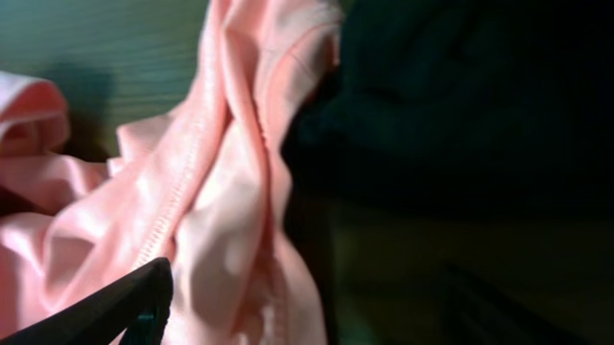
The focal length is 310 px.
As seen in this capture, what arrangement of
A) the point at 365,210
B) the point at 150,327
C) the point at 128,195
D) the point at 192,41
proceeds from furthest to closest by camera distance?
the point at 192,41 → the point at 128,195 → the point at 365,210 → the point at 150,327

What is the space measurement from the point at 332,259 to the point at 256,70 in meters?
0.076

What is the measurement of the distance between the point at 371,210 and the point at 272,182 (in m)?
0.036

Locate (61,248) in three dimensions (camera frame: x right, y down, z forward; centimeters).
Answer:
(-10.3, 3.3, 13.1)

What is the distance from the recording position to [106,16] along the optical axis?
210 mm

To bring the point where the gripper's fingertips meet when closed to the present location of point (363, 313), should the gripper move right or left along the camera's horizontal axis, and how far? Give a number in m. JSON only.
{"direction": "right", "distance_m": 0.020}

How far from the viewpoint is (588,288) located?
83 millimetres

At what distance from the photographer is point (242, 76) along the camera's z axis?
0.118 meters

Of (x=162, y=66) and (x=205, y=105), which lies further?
(x=162, y=66)

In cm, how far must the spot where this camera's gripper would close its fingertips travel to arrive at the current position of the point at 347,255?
2.2

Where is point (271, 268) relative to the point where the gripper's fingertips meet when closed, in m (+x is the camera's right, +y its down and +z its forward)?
(-0.011, 0.001, 0.018)

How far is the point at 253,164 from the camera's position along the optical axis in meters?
0.111

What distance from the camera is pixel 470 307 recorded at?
0.253ft

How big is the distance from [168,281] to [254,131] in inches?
2.23

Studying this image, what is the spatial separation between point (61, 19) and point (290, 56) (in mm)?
234

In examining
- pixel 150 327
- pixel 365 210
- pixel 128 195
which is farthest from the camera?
pixel 128 195

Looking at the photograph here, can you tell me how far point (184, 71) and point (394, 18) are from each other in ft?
0.383

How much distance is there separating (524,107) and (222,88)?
0.101 m

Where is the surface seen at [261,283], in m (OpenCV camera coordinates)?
(-0.016, 0.041, 0.114)

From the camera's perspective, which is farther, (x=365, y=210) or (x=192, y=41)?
(x=192, y=41)

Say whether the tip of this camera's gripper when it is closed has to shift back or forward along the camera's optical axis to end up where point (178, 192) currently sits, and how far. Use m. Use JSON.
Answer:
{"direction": "forward", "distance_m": 0.030}

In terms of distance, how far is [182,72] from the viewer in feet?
0.546

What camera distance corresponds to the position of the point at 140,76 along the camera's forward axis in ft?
0.591

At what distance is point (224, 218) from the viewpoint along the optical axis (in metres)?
0.110

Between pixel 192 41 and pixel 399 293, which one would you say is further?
pixel 192 41

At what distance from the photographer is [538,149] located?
0.085m

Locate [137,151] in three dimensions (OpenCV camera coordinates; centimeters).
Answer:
(-7.5, -0.9, 14.0)
